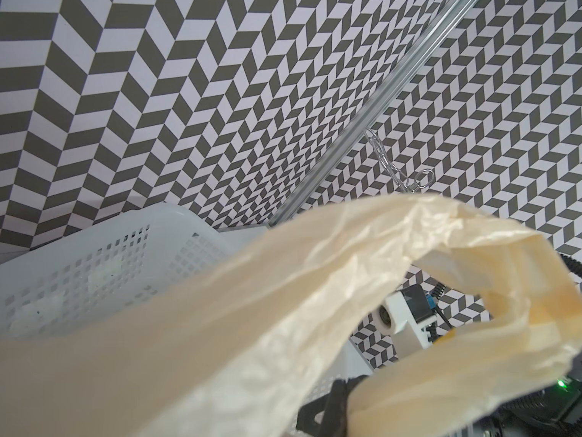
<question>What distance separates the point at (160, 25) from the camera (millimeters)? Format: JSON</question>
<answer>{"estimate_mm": 249}</answer>
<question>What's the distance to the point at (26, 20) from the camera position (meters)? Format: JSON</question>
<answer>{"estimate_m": 0.208}</answer>
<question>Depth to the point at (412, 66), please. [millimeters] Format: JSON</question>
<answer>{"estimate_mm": 510}</answer>
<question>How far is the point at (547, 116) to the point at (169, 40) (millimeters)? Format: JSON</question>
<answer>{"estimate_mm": 600}</answer>
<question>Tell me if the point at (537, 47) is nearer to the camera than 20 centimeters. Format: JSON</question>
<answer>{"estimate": false}</answer>
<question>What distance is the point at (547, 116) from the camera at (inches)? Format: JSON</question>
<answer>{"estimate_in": 16.5}</answer>
